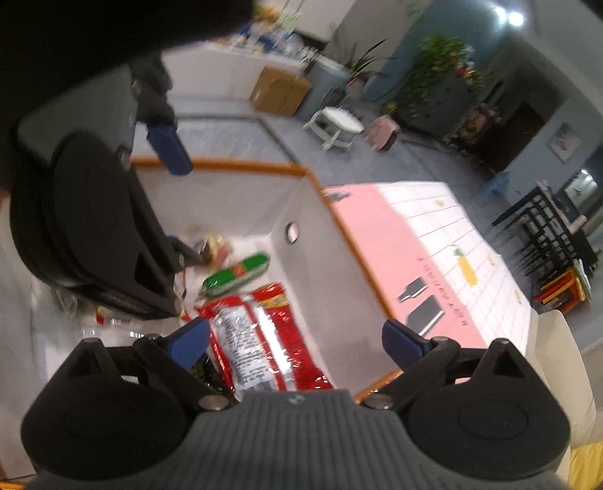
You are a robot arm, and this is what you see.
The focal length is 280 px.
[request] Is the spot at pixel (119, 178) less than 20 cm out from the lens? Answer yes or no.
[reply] Yes
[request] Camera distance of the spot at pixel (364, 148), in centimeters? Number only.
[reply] 171.2
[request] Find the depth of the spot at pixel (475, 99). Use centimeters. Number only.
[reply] 275.4
